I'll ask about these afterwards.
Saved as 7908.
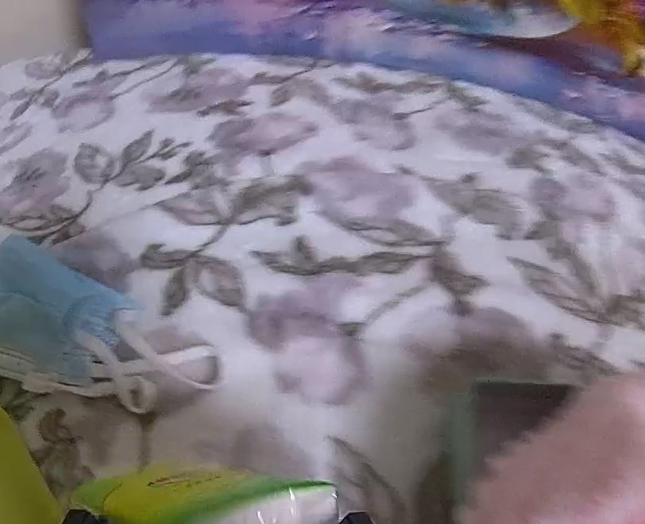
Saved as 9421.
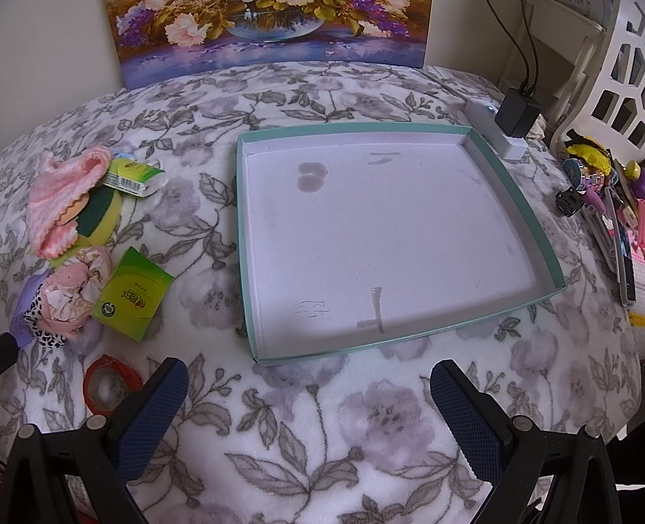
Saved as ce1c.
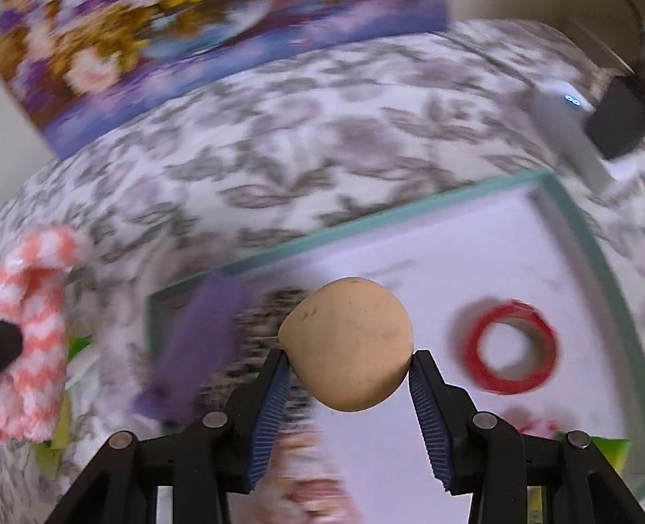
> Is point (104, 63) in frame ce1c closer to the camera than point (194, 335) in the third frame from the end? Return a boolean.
false
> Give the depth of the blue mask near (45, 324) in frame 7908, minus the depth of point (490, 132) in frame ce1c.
-4.8 cm
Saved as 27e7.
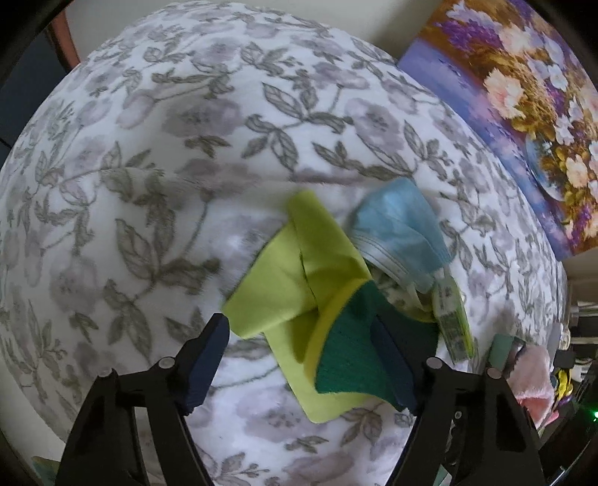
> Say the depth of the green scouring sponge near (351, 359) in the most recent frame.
about 12.3 cm
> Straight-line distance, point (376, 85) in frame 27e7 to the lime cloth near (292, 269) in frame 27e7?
about 24.6 cm
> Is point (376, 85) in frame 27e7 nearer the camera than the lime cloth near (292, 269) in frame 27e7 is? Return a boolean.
false
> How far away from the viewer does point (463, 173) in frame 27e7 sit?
about 21.7 cm
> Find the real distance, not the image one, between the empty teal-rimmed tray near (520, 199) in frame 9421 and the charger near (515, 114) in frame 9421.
about 14.0 cm
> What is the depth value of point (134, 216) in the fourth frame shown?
about 14.2 cm
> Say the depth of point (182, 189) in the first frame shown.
about 27.5 cm
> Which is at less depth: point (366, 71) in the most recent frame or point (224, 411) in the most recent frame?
point (224, 411) in the most recent frame
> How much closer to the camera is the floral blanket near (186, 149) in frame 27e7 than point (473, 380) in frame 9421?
4.1 cm
